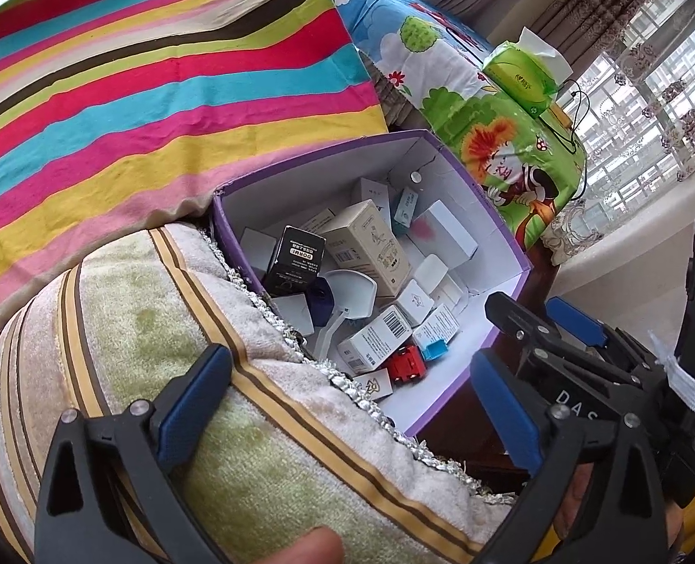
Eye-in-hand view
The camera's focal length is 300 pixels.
Tell me by how much point (233, 291) is farther from the camera than the striped cushion at pixel (157, 347). approx. 5.2 centimetres
Which of these two is further from the camera: point (251, 422), point (175, 287)? point (175, 287)
What's the depth to point (367, 204)? approx. 29.0 centimetres
